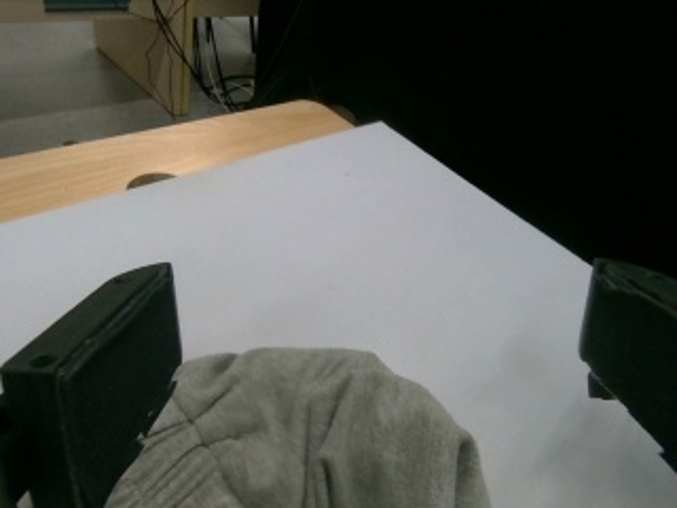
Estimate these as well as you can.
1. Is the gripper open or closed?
The gripper is open, with its two jaws wide apart.
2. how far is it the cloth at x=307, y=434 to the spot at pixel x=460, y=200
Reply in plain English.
The actual distance between the cloth at x=307, y=434 and the spot at pixel x=460, y=200 is close to 32.6 centimetres.
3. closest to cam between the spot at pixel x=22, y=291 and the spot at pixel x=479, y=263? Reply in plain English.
Comparing the spot at pixel x=22, y=291 with the spot at pixel x=479, y=263, the nearer to the camera is the spot at pixel x=22, y=291.
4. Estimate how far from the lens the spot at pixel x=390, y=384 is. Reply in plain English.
The spot at pixel x=390, y=384 lies at roughly 14.4 centimetres from the camera.
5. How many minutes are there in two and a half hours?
150 minutes
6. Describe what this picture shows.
A crumpled grey cloth lies on a white surface between the two black jaws of a gripper, with a wooden tabletop and some cables in the background.
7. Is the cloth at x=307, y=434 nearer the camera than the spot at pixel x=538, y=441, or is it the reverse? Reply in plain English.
Comparing the cloth at x=307, y=434 and the spot at pixel x=538, y=441, the smaller distance from the camera belongs to the cloth at x=307, y=434.
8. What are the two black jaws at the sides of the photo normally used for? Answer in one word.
Gripping
